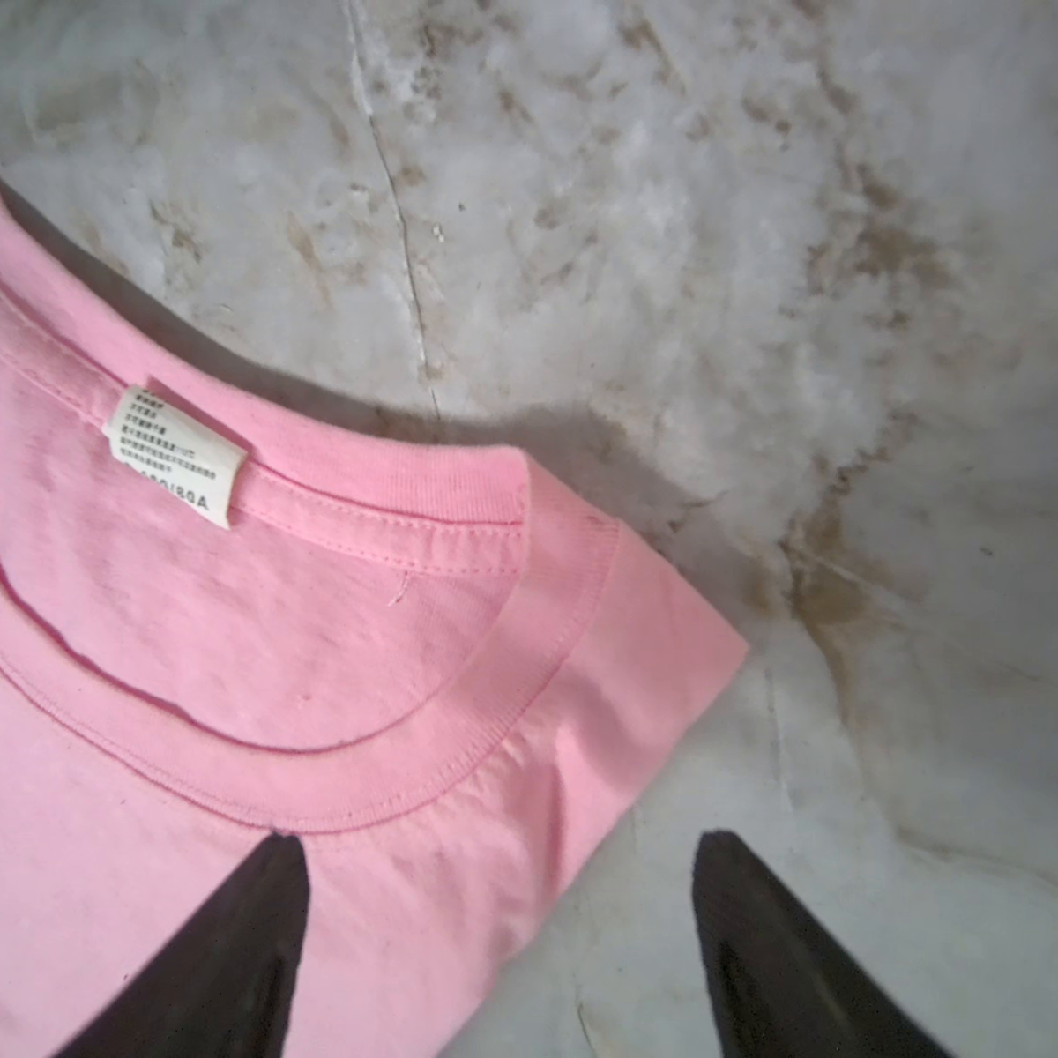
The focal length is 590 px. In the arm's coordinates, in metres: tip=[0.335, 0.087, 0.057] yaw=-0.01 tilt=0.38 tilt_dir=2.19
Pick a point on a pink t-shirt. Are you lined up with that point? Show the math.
Pink t-shirt: at (13, 689)
Spot straight below the gripper: (542, 753)
Offset right in the picture ≈ -0.137 m
Offset up in the picture ≈ 0.002 m
Picture right, in the arm's axes = (cos(yaw), sin(yaw)) = (cos(-0.01), sin(-0.01)) = (1.000, -0.010)
Picture up, in the arm's axes = (-sin(yaw), cos(yaw)) = (0.010, 1.000)
Move = offset right * picture right + offset up * picture up = -0.137 * (1.000, -0.010) + 0.002 * (0.010, 1.000) = (-0.137, 0.003) m
New position = tip + move = (0.335, 0.087) + (-0.137, 0.003) = (0.198, 0.090) m
Distance to move = sqrt((-0.137)^2 + 0.003^2) = 0.137 m
Lined up (within 0.02 m)? 0.137 >= 0.02, so no
